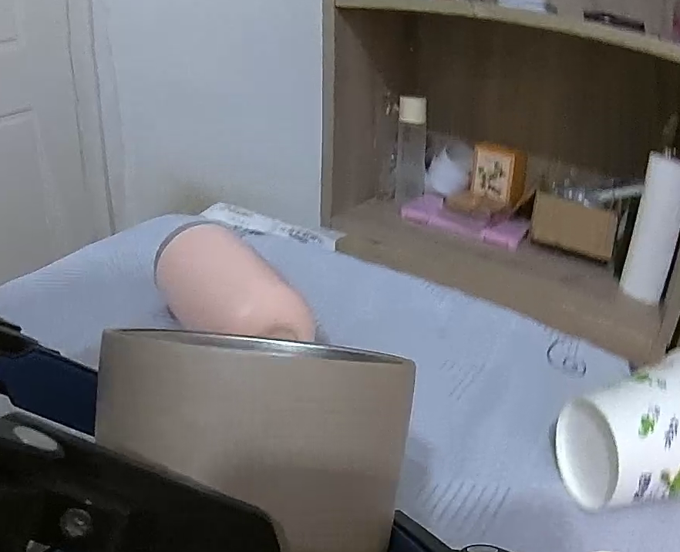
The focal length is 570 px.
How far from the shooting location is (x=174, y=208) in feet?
4.680

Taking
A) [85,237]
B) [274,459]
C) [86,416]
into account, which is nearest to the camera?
[274,459]

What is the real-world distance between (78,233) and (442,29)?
3.399 ft

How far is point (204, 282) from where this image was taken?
29.5 centimetres

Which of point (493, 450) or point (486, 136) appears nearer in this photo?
point (493, 450)

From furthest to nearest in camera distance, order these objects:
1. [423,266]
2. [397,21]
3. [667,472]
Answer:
1. [397,21]
2. [423,266]
3. [667,472]

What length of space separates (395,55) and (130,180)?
0.903 m

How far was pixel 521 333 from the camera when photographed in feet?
1.215

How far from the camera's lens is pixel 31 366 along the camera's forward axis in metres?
0.140

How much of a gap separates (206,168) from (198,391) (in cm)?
130.3

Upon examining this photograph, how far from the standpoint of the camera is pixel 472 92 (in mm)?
893

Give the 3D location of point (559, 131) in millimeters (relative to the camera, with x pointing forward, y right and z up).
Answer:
(839, 348, 237)

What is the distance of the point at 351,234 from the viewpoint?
765 mm

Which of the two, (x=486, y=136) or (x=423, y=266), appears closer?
(x=423, y=266)

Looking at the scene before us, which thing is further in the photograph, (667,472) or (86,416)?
(667,472)

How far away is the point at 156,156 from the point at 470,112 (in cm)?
82.6

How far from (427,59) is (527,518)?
0.826 metres

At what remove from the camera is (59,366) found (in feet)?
0.470

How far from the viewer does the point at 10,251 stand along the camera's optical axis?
1.220m

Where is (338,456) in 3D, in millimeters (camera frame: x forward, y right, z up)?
(92, 0, -30)

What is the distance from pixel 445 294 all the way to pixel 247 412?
1.091 ft

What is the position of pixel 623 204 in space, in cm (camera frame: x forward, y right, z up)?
(73.7, 40.1, 11.6)

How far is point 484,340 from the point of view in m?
0.357
